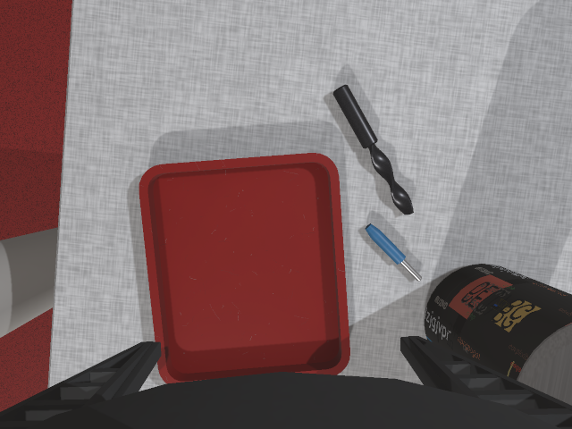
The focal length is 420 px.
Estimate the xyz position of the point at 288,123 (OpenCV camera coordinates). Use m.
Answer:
(0.001, -0.057, 0.260)

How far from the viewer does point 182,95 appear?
10.13 inches

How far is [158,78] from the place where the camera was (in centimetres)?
25.6

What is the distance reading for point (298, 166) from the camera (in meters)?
0.260

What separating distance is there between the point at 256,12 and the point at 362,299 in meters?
0.193

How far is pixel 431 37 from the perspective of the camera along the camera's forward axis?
0.845 ft

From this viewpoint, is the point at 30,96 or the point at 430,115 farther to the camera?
the point at 30,96

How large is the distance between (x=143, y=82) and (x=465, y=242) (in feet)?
0.747

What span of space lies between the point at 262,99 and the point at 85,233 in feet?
0.461

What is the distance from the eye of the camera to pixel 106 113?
257 millimetres

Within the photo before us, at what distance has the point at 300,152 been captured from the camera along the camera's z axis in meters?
0.262

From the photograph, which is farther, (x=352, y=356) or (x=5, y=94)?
(x=5, y=94)

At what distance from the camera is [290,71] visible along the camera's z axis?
0.845 ft

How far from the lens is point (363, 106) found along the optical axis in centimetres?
26.0

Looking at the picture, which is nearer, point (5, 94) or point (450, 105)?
point (450, 105)

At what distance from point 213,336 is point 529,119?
245 mm

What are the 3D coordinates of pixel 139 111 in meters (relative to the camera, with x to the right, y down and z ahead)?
(-0.091, -0.064, 0.258)
